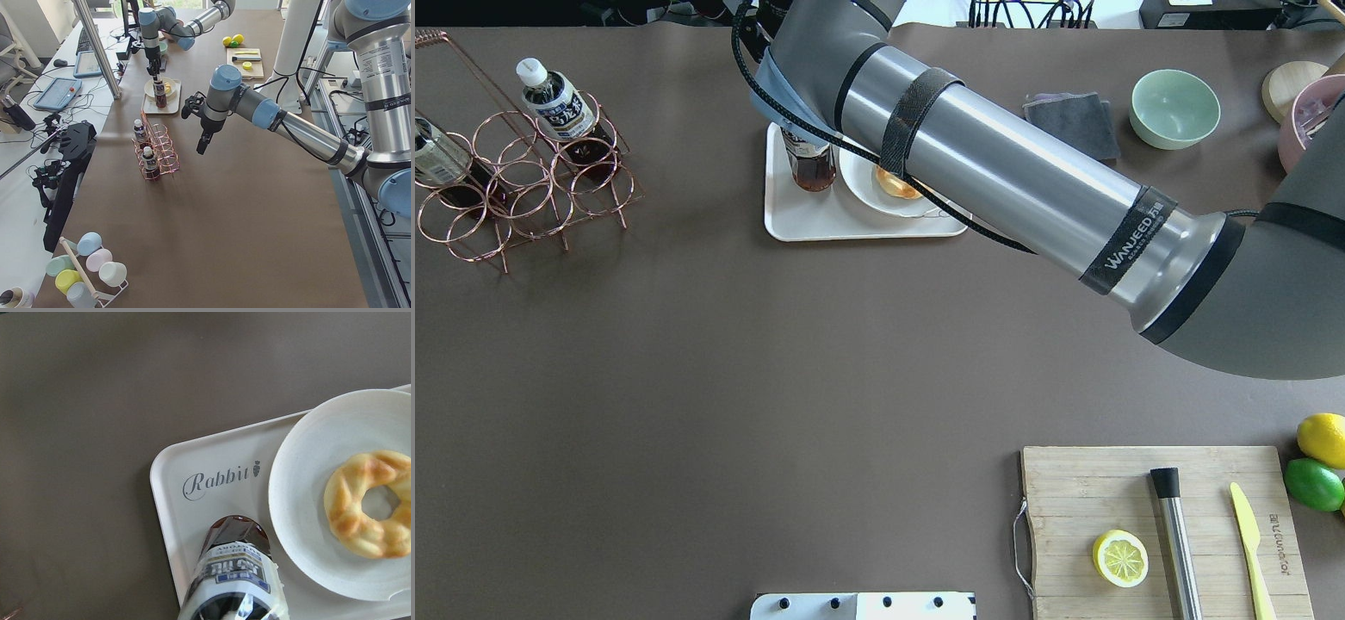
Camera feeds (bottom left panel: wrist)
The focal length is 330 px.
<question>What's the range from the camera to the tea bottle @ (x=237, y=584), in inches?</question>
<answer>7.5 in or so.</answer>
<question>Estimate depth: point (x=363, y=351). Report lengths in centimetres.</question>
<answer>It's roughly 33.4 cm from the lens.</answer>
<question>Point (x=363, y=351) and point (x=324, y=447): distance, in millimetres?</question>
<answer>Looks like 106 mm.</answer>
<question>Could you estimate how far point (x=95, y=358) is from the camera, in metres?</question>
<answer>Estimated at 0.365 m.</answer>
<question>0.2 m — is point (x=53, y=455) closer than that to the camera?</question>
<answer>No</answer>
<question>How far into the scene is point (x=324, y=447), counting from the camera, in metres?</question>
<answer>Estimated at 0.329 m.</answer>
